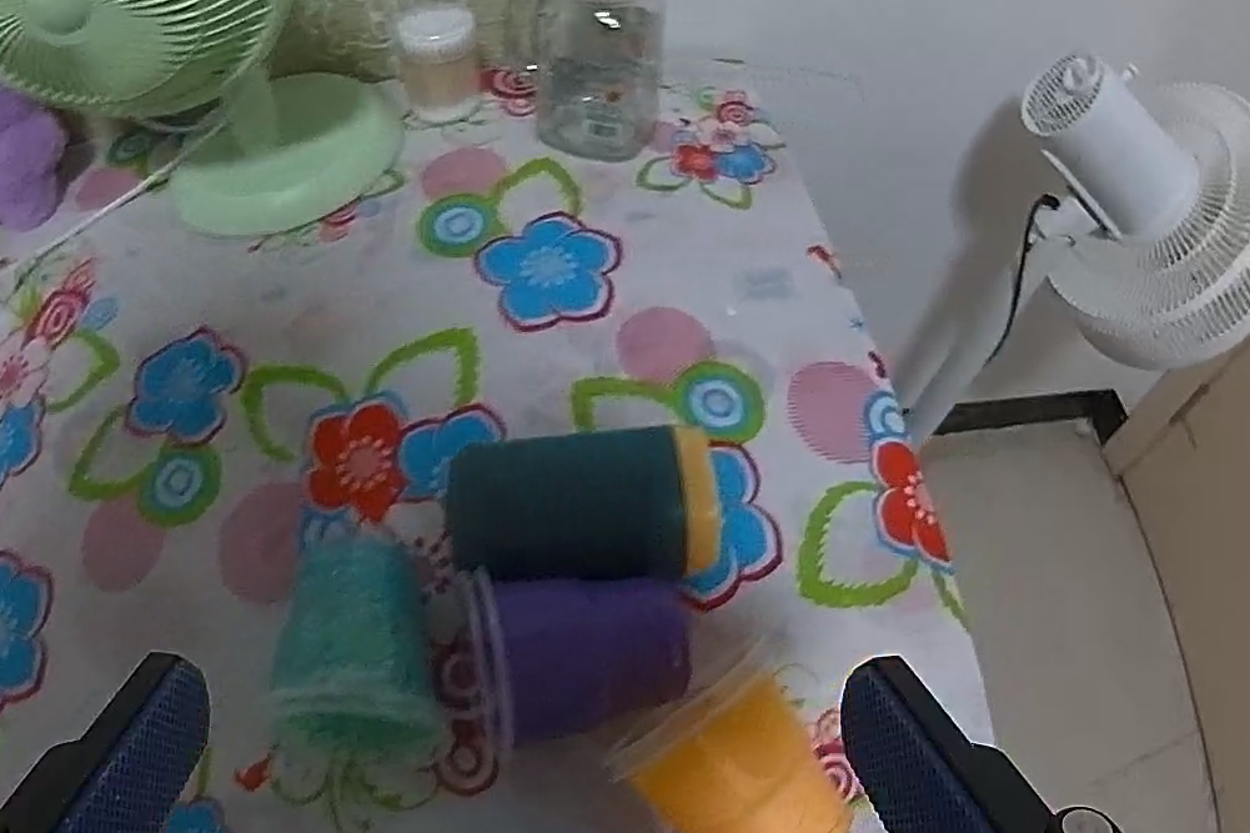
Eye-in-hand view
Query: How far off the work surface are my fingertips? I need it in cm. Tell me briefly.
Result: The tips are 19.7 cm up.
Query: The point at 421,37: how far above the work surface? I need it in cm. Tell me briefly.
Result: It's 7.1 cm up.
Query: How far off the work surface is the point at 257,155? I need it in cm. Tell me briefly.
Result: Its height is 2.4 cm.
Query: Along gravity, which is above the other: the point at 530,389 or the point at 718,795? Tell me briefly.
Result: The point at 718,795 is higher.
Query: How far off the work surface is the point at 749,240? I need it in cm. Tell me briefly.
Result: Its height is 0.0 cm.
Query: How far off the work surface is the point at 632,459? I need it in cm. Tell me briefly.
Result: Its height is 5.4 cm.
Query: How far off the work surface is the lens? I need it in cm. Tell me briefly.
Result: The camera is at 32.6 cm.
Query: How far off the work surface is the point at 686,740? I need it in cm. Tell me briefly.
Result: Its height is 6.8 cm.
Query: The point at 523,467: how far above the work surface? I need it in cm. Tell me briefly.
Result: It's 5.2 cm up.
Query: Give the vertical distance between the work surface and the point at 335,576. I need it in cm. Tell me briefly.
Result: It's 5.3 cm up.
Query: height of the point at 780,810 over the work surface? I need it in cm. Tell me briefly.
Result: It's 5.6 cm up.
